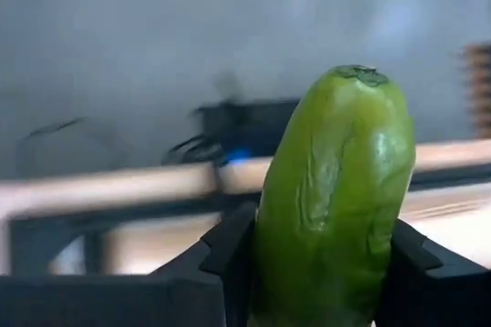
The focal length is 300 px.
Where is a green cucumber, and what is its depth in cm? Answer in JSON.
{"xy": [336, 195], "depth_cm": 7.1}
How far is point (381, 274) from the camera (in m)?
0.076
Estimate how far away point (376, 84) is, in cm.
7.4
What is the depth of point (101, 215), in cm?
26.2
